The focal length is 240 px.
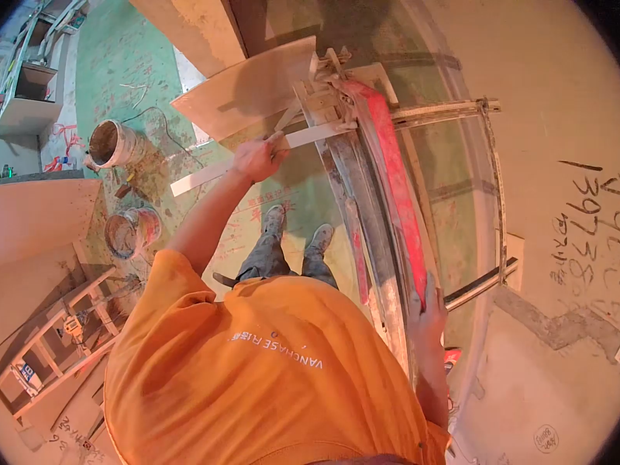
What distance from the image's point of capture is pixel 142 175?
1.290 m

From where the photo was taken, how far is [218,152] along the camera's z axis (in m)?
1.328

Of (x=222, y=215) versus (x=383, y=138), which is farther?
(x=222, y=215)

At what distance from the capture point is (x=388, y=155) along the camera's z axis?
15.42 inches

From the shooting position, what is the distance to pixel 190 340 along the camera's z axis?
0.687 feet

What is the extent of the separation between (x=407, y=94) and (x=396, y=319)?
4.766 ft

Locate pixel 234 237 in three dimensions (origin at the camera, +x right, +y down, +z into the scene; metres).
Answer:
(-0.474, 0.032, 1.448)

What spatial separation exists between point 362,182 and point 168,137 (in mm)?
1350

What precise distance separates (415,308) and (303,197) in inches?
44.64

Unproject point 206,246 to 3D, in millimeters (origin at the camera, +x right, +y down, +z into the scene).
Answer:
(-191, 25, 410)

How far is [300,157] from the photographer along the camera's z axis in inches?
54.34

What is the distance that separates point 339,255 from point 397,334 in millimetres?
844

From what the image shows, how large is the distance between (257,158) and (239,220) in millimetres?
980

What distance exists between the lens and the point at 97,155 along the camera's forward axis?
97.7 cm

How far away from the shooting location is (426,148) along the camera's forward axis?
4.781 feet

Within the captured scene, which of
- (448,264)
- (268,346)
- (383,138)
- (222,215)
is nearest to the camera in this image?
(268,346)

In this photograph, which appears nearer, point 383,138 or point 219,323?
point 219,323

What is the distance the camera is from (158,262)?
312 millimetres

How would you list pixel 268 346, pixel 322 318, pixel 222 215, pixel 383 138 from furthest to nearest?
pixel 222 215, pixel 383 138, pixel 322 318, pixel 268 346

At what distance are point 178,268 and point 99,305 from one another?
5.319 feet

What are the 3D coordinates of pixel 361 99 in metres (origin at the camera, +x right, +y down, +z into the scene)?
(0.095, -0.240, 0.375)

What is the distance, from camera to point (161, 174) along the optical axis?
1301mm

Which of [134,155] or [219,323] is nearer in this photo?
[219,323]
